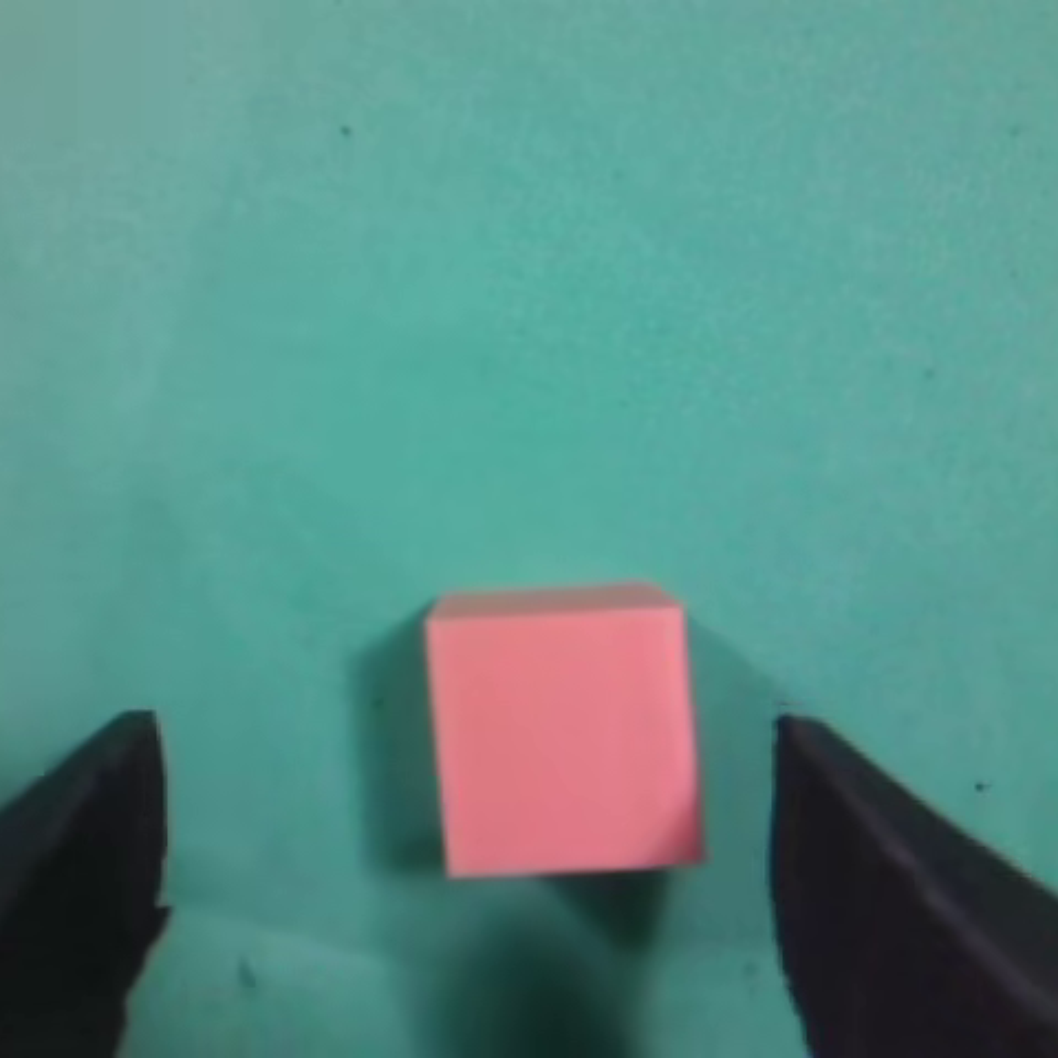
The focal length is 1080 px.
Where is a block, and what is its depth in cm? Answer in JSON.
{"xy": [560, 730], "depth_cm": 13.9}
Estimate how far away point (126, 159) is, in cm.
17.3
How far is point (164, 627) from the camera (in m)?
0.176
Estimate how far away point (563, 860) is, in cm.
13.7
